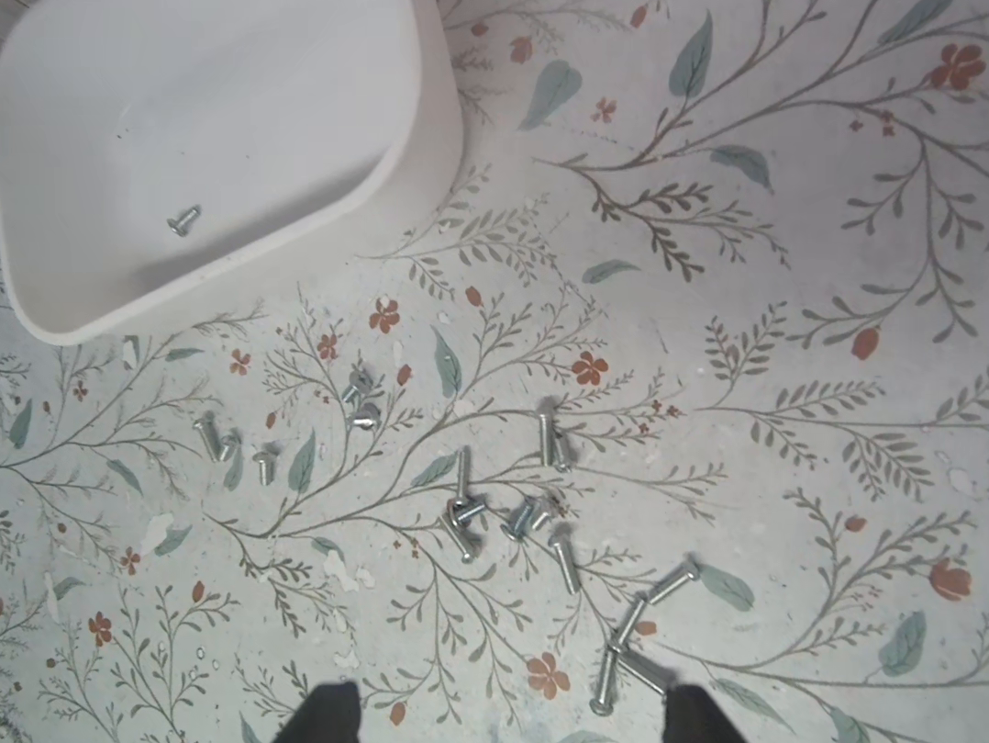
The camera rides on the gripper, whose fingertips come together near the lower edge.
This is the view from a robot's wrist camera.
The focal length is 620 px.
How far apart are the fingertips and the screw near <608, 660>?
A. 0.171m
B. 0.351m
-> A
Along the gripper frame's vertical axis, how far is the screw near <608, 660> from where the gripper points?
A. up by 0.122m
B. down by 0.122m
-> B
